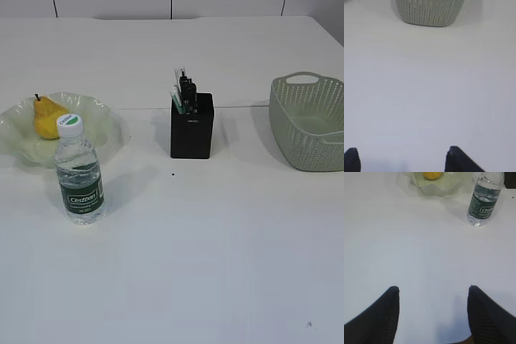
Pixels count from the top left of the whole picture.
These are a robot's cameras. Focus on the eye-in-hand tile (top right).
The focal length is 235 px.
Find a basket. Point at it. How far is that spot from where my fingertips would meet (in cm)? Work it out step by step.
Where the fingertips would meet: at (401, 153), depth ≈ 12.1 cm
Basket: at (429, 9), depth ≈ 47.4 cm
Ahead = object depth − fingertip depth = 47.4 − 12.1 = 35.3 cm
Right of the fingertips ≈ 5.3 cm
Down from the fingertips ≈ -21.4 cm
Straight-line distance = √(ahead² + right² + down²) = √(35.3² + 5.3² + (-21.4)²) = 41.6 cm
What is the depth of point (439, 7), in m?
0.47
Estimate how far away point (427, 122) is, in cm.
39.3
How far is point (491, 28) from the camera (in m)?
0.52
